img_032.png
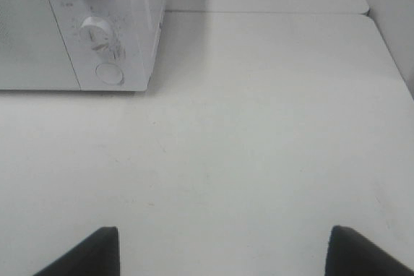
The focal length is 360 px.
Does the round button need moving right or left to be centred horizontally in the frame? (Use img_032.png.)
right
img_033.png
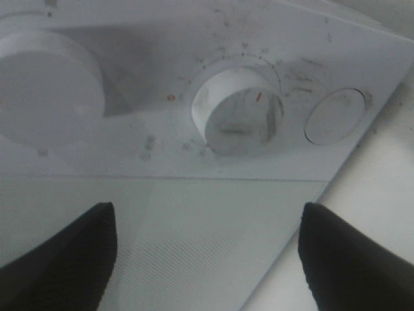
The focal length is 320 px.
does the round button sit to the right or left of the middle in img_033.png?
right
